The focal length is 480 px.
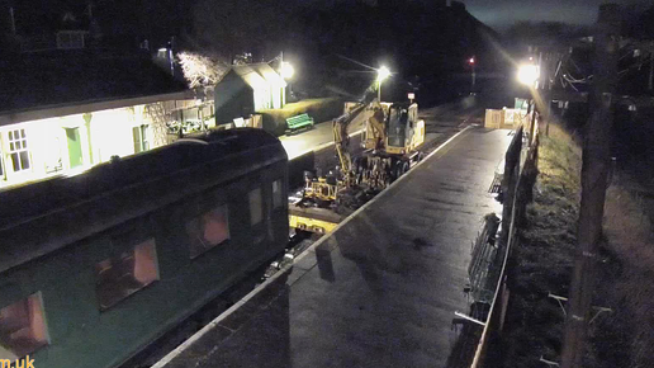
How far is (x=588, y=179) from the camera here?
14.0ft

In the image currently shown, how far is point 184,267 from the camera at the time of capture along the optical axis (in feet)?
30.4

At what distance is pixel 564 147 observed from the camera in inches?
1158

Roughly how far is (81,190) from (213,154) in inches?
124

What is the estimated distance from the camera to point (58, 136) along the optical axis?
15671mm

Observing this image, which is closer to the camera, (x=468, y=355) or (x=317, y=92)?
(x=468, y=355)

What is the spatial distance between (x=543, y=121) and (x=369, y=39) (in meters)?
39.0

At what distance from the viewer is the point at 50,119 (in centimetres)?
1492

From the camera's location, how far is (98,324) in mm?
7519

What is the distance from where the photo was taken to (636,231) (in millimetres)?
18851

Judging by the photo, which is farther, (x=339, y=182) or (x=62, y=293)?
(x=339, y=182)

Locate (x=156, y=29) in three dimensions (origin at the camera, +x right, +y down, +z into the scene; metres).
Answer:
(-15.08, -13.62, 41.95)

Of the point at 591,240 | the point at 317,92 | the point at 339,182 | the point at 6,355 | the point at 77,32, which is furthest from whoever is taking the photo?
the point at 317,92

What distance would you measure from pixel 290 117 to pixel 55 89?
52.6 feet

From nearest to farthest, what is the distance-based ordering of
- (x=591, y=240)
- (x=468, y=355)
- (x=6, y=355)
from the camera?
(x=591, y=240)
(x=6, y=355)
(x=468, y=355)

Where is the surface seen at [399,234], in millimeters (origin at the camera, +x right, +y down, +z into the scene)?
(2002, 1376, 13415)

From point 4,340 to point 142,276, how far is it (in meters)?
2.38

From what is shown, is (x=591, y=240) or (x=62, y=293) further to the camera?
(x=62, y=293)

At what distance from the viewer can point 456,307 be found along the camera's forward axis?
9.66 meters

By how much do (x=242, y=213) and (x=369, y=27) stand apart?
2372 inches

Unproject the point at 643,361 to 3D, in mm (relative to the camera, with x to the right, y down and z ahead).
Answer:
(6923, 3870, 10897)

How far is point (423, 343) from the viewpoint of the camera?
8.49 m

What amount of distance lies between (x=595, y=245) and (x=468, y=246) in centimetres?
844
